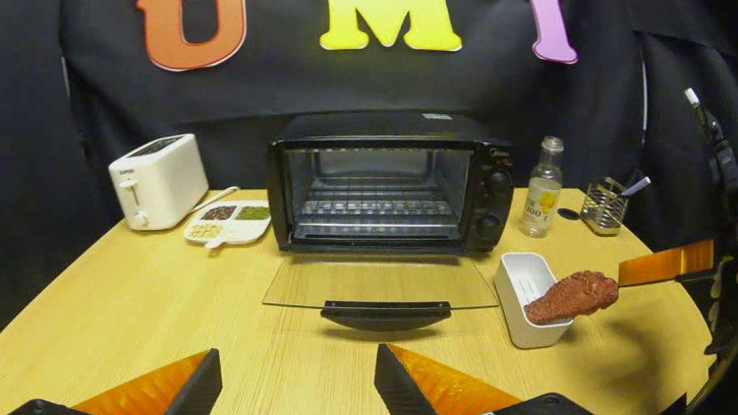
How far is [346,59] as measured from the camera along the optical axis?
694 mm

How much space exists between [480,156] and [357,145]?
16.0 centimetres

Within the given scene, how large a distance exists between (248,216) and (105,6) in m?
0.750

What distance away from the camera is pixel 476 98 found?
75.1 cm

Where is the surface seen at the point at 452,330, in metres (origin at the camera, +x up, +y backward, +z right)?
(-0.157, -0.344, 0.102)

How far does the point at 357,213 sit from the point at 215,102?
0.488 meters

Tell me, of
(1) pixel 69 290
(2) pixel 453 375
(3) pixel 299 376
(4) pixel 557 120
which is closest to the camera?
(2) pixel 453 375

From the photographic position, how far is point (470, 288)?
414mm

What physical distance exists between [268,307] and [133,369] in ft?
0.619

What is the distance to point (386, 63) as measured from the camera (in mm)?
707

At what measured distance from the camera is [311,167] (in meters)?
0.613

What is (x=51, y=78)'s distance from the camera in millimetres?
445

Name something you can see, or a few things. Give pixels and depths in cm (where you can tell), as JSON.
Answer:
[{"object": "black electric oven", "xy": [387, 183], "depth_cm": 62.3}, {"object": "meat", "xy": [573, 296], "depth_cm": 30.6}, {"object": "small glass bottle", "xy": [544, 187]}, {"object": "white toaster", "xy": [158, 181], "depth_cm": 48.8}, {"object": "white tray", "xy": [525, 292]}, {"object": "wire holder", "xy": [605, 205]}]

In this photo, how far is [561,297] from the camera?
317 millimetres

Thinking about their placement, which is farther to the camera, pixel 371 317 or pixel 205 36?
pixel 205 36

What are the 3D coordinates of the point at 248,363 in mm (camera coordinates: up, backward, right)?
(-185, -284, -117)

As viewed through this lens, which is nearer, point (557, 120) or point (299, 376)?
point (299, 376)

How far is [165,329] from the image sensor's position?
0.310 metres
